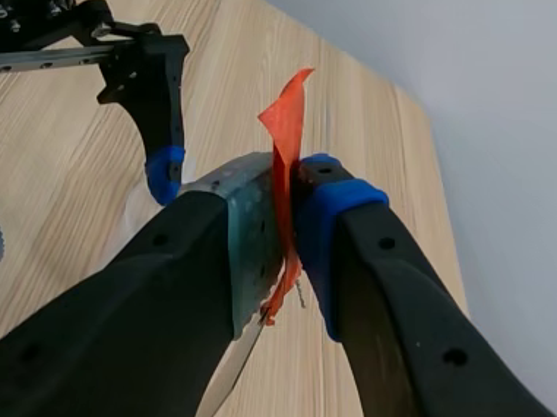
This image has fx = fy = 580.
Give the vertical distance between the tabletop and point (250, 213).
31.5 cm
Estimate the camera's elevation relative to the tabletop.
38.9 cm
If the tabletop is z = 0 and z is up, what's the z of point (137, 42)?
20.3 cm
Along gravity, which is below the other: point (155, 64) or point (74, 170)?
point (74, 170)
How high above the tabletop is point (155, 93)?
18.9 cm
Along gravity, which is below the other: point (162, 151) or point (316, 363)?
point (316, 363)
